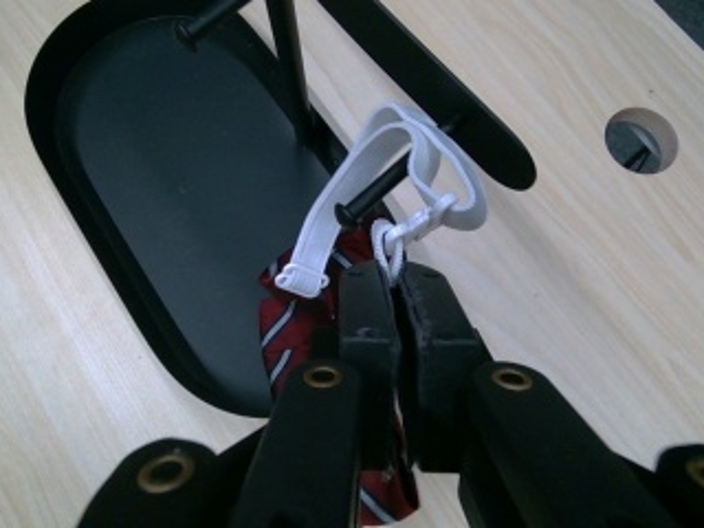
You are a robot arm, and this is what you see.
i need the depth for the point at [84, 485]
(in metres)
0.268
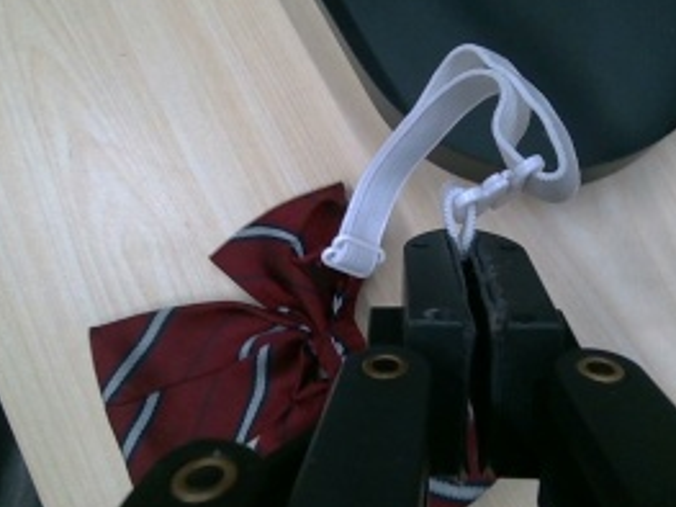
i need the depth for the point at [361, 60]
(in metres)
0.213
